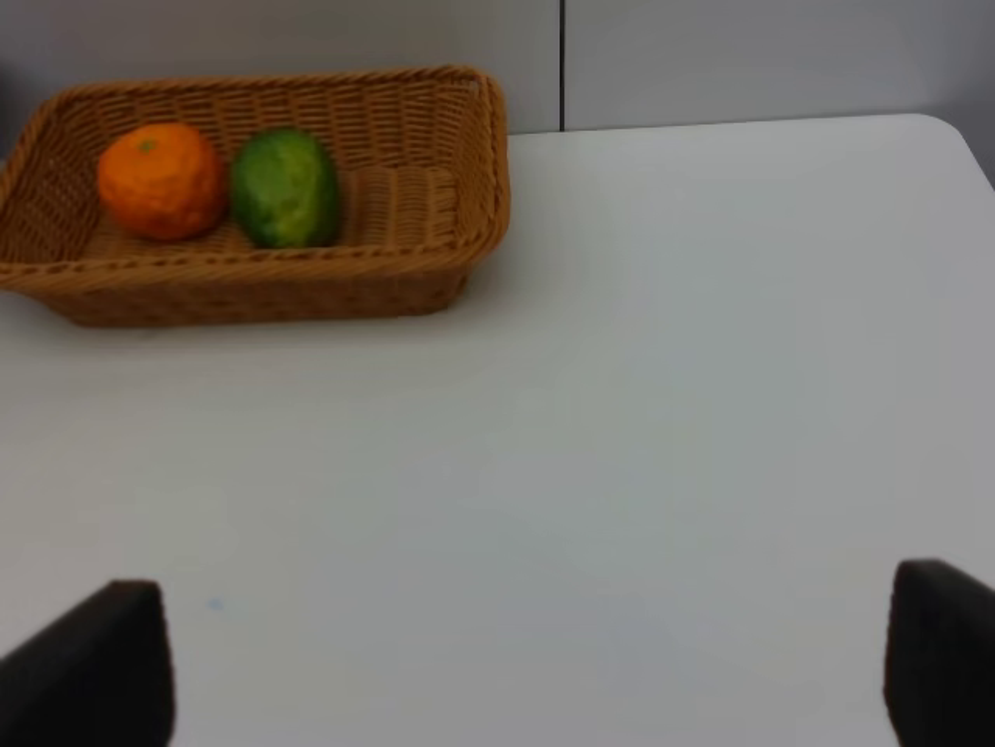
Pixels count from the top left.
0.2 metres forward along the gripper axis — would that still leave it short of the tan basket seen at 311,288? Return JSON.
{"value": true}
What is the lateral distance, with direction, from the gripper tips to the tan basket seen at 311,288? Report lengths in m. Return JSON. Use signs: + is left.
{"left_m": 0.10}
